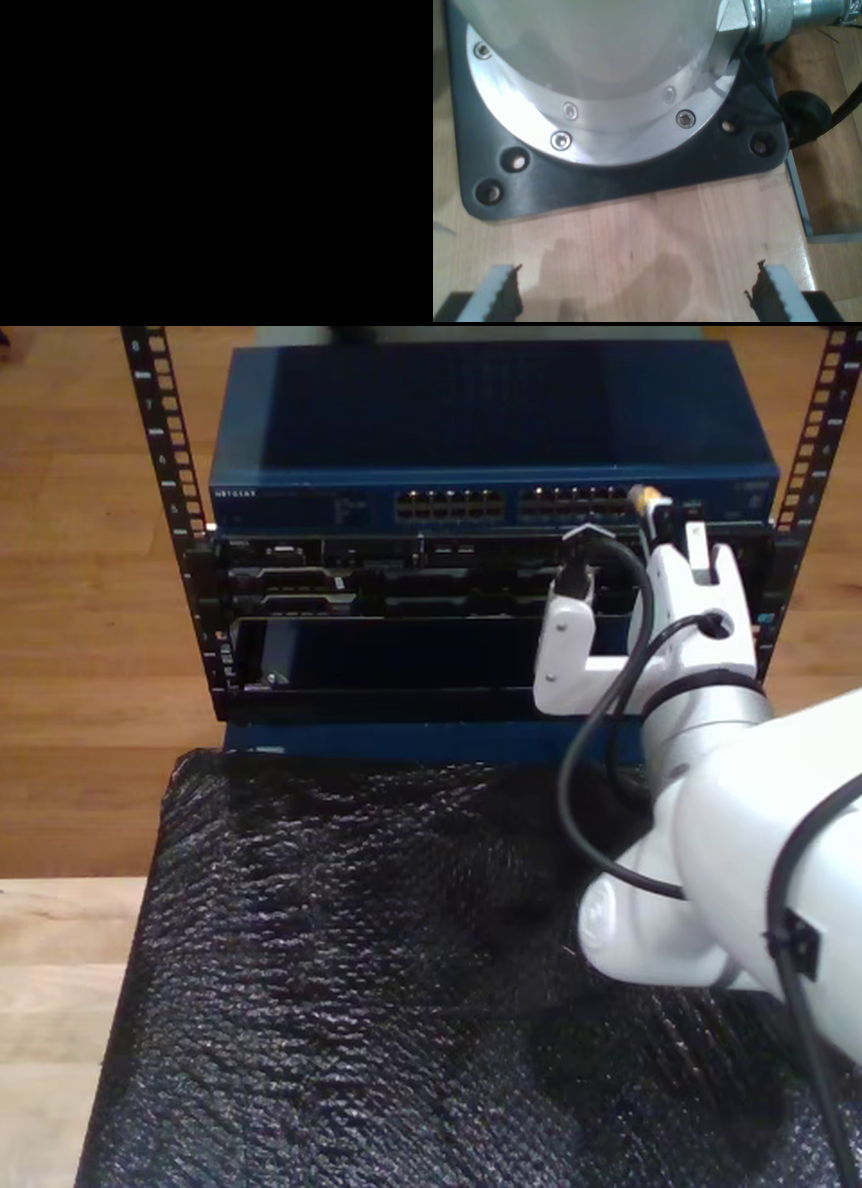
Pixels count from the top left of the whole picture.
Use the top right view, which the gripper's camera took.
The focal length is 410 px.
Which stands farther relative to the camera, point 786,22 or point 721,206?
point 721,206

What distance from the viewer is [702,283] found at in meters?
0.18

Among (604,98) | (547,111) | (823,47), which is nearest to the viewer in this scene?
(604,98)

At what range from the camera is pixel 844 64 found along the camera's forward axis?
1019 millimetres

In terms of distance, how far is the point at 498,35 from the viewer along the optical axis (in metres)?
0.11

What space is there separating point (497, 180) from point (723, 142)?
0.333ft

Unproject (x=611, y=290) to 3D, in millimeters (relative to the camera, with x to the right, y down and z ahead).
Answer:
(-16, 55, 177)

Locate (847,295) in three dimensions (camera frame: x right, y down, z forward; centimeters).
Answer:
(45.4, 29.9, 94.0)

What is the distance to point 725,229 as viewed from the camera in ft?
0.60

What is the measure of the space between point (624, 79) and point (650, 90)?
0.02m

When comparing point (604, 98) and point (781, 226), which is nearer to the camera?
point (604, 98)

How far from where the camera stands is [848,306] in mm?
936

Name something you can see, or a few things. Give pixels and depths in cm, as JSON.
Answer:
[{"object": "black base plate", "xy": [634, 177], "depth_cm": 18.2}]

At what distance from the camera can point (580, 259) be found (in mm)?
179

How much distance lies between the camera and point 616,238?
181 millimetres

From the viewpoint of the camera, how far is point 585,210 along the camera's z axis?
0.18 m

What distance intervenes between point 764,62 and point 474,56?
12.9 centimetres

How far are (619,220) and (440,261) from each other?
7.8 cm
